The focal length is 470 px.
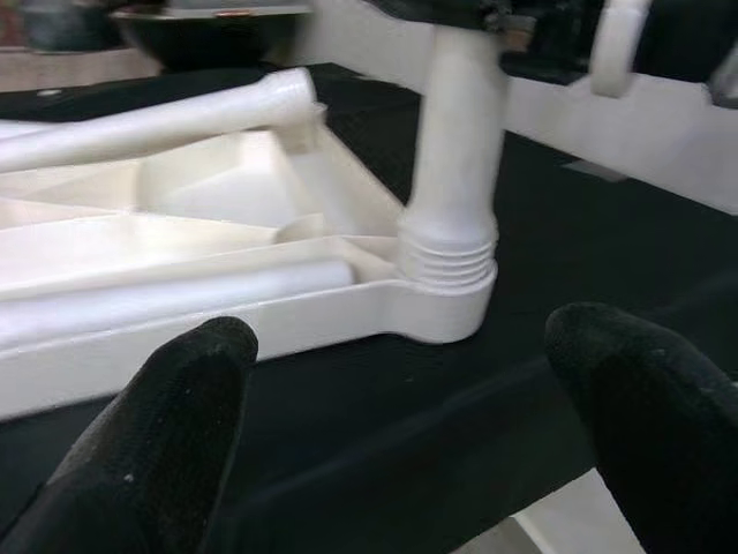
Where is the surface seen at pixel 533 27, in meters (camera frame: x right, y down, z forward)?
(0.059, -0.091, 0.171)

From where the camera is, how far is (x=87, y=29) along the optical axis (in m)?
0.94

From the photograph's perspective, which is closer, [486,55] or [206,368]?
[206,368]

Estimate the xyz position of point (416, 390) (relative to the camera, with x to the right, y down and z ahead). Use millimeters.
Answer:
(22, 60, 239)

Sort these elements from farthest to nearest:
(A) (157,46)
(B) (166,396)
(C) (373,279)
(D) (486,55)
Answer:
(A) (157,46), (C) (373,279), (D) (486,55), (B) (166,396)

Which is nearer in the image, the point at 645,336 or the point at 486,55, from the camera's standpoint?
the point at 645,336

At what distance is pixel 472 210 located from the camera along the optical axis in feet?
0.79

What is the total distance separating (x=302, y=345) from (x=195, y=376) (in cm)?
18.1

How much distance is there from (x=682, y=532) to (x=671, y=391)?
19mm

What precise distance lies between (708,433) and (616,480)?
2.2 cm

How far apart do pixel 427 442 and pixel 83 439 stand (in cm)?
18.3

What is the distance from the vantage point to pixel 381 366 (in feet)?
0.82

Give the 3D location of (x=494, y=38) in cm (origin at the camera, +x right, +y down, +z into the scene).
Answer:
(4.9, -9.6, 18.8)

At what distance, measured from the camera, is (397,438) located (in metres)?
0.22

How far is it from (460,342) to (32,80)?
3.163 feet

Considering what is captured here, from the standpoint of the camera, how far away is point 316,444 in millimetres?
210

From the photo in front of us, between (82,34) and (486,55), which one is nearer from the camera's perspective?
(486,55)

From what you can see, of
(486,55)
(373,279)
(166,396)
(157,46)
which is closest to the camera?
(166,396)

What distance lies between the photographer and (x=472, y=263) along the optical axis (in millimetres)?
239

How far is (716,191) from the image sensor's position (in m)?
0.41

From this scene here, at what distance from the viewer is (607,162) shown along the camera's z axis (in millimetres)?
498

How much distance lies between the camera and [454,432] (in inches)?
9.02

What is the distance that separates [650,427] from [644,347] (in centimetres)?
1.2
